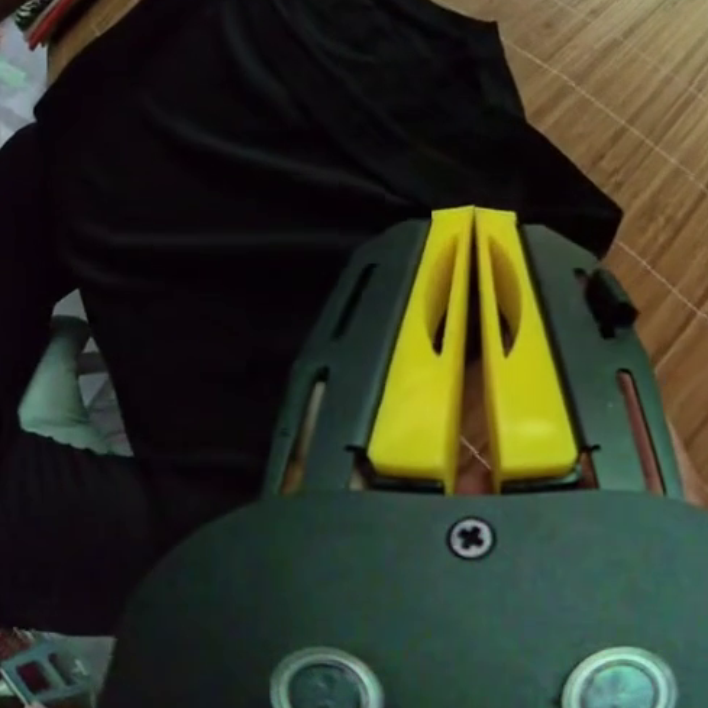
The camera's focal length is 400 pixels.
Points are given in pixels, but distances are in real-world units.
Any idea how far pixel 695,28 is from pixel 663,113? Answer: 9.8 cm
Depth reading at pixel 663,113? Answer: 17.8 cm
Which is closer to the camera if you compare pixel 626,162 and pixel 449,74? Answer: pixel 626,162
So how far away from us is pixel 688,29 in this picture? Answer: 15.7 cm
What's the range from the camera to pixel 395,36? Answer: 25.1 cm
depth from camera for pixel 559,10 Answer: 20.0 cm
